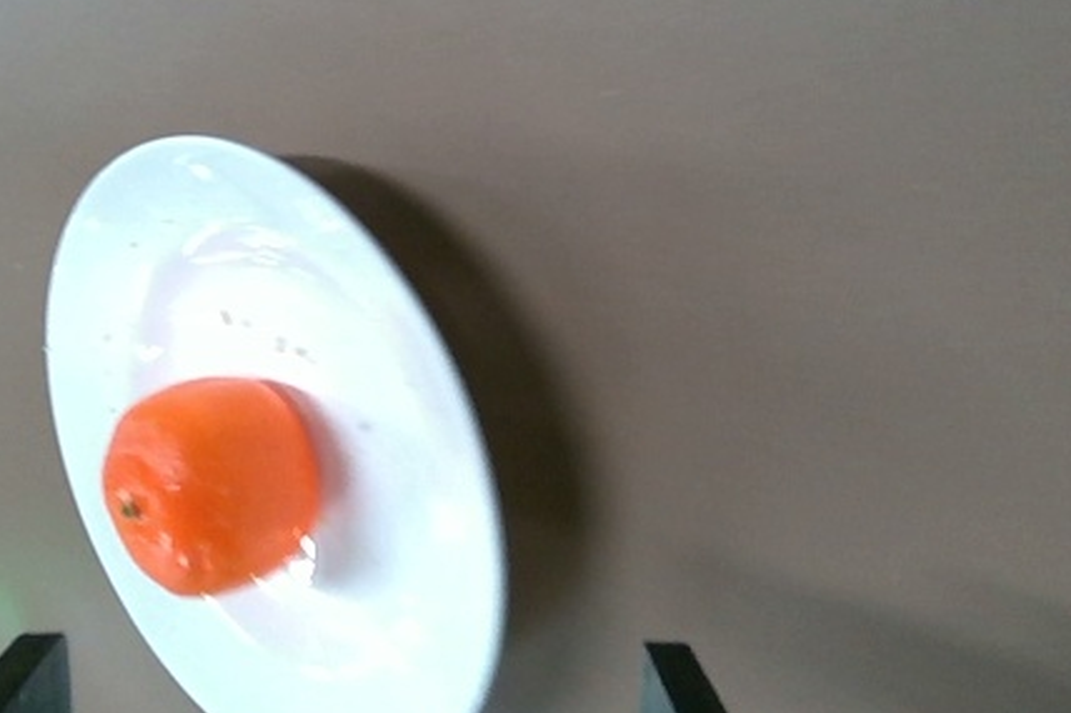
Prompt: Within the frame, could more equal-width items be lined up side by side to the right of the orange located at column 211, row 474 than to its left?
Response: yes

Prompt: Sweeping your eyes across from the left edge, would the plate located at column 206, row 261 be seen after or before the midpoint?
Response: before

